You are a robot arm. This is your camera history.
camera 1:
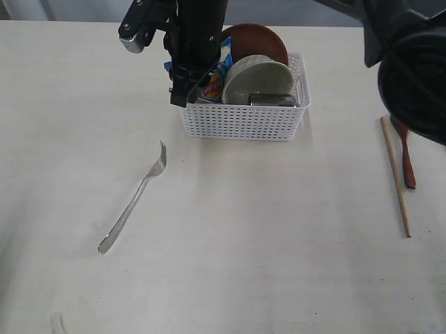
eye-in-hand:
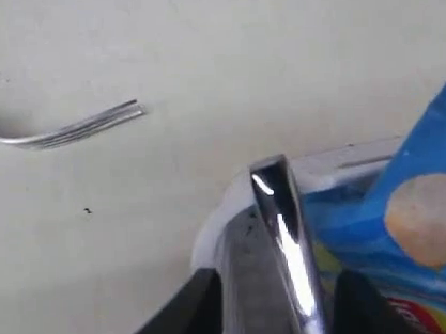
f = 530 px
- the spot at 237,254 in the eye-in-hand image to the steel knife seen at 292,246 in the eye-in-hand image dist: 10.6 cm
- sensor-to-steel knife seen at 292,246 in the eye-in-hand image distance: 11.8 cm
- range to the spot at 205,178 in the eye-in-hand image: 21.7 cm
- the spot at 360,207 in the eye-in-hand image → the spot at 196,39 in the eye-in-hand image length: 10.9 cm
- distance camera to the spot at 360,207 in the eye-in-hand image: 12.9 cm
